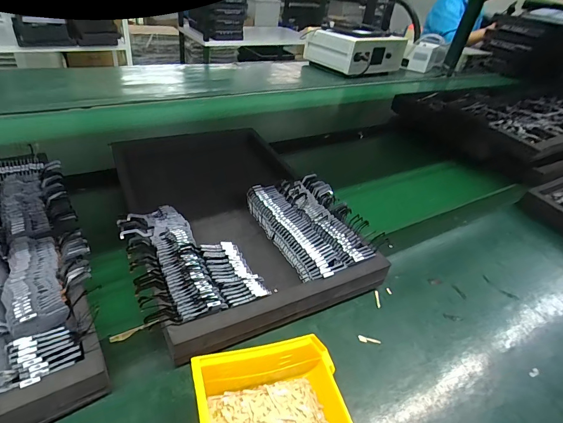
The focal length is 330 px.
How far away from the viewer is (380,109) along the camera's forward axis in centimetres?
123.9

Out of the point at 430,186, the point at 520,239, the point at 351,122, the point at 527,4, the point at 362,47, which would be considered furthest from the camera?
the point at 527,4

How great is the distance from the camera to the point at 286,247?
45.8 centimetres

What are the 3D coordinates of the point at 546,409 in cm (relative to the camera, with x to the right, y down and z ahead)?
(28.1, 21.1, 37.6)

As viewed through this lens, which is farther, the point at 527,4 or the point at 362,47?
the point at 527,4

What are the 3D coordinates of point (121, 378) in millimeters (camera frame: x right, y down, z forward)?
(-164, 169, 322)

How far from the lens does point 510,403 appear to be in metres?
0.374

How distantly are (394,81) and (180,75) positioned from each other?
1481 mm

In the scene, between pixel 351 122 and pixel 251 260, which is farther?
pixel 351 122

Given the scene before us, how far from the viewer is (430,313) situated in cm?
45.4

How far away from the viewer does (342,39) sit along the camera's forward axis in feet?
3.970

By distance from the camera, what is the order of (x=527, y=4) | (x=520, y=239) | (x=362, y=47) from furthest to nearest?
(x=527, y=4)
(x=362, y=47)
(x=520, y=239)

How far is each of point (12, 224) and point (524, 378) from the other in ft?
2.116

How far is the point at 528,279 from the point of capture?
51.5cm

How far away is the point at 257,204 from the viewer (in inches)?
20.07

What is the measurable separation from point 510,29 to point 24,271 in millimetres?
1960

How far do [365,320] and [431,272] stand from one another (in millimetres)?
143

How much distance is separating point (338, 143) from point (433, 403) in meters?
0.985

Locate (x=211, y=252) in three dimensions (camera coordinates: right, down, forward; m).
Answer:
(-0.089, 0.051, 0.406)

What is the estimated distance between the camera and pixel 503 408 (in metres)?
0.370

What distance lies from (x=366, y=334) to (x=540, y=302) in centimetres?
25.9

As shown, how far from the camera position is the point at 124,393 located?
312 millimetres

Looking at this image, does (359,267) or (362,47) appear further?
(362,47)
